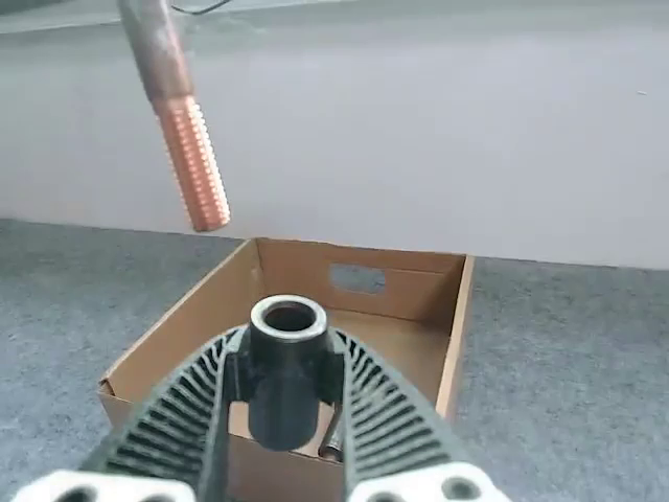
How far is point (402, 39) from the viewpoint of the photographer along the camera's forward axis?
1.275 feet

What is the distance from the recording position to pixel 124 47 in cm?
47.9

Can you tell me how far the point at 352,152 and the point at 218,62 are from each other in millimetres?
152

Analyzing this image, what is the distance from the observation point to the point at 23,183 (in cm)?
62.1

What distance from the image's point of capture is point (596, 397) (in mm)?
309

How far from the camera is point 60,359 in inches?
16.10

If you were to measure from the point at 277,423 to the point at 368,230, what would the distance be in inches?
15.13

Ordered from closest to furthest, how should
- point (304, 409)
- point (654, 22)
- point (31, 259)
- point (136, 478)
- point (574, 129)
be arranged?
point (136, 478) → point (304, 409) → point (654, 22) → point (574, 129) → point (31, 259)

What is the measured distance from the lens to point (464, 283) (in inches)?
12.54

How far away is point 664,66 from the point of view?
341mm

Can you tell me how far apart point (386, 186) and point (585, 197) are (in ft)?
0.564

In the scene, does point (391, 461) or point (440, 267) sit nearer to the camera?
point (391, 461)

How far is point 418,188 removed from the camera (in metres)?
0.451

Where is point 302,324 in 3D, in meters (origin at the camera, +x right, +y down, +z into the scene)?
(-0.006, 0.020, 0.120)

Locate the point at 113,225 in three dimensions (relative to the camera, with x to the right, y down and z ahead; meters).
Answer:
(-0.268, -0.024, 0.602)

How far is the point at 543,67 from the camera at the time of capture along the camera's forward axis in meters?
0.368

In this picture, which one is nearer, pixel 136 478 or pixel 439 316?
pixel 136 478

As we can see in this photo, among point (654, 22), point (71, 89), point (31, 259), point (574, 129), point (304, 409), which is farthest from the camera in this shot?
point (31, 259)

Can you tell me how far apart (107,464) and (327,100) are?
39.7 centimetres

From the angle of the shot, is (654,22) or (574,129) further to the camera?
(574,129)

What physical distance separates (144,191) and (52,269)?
0.143m

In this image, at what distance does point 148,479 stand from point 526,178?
1.336 ft

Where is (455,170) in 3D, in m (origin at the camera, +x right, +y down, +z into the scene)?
(0.116, -0.066, 0.431)
